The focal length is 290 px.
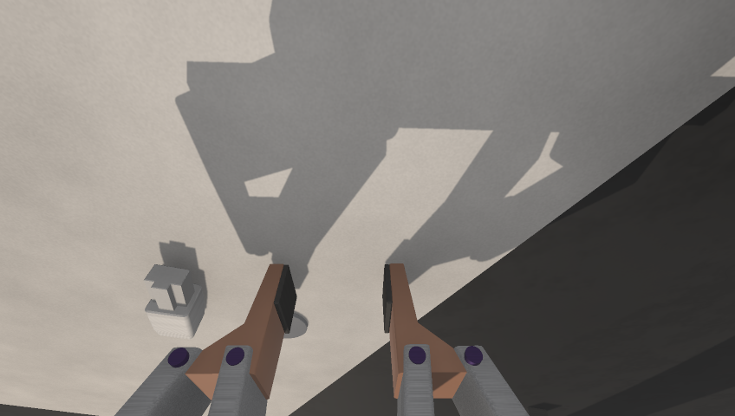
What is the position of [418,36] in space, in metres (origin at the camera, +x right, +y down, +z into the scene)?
(0.010, -0.034, 0.057)

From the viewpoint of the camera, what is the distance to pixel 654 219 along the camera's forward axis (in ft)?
0.298

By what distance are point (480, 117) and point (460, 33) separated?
1.9cm

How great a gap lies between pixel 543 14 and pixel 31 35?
0.100 m

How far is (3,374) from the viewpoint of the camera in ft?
0.622

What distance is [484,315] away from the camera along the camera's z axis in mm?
132

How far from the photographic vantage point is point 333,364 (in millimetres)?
169

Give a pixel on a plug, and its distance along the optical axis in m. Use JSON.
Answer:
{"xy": [174, 302], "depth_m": 0.104}

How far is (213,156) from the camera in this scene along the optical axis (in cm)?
7.6

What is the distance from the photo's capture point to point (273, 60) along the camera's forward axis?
6.0cm

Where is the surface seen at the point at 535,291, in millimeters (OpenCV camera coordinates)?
(69, 34, 119)

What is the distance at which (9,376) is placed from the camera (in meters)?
0.192

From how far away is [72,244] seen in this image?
0.330ft
